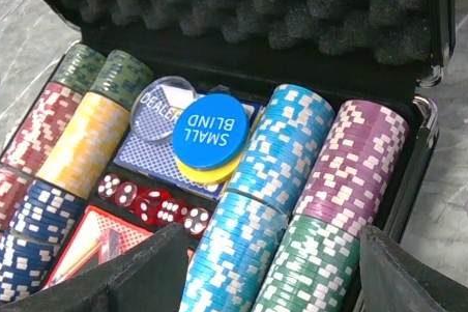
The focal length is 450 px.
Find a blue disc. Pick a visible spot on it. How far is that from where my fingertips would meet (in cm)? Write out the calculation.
Where the fingertips would meet: pixel (271, 235), depth ~ 14.9 cm
Blue disc: pixel (208, 139), depth ~ 26.7 cm
Ahead = object depth - fingertip depth = 26.7 - 14.9 = 11.8 cm
Right of the fingertips ~ -4.2 cm
Down from the fingertips ~ -4.2 cm
Total distance = sqrt(ahead**2 + right**2 + down**2) = sqrt(11.8**2 + (-4.2)**2 + (-4.2)**2) = 13.2 cm
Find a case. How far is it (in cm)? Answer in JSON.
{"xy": [249, 11], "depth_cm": 25.9}
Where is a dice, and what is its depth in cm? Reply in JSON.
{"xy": [197, 219], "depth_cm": 26.3}
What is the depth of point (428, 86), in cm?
23.2
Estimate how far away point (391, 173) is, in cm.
23.1
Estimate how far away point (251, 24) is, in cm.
26.8
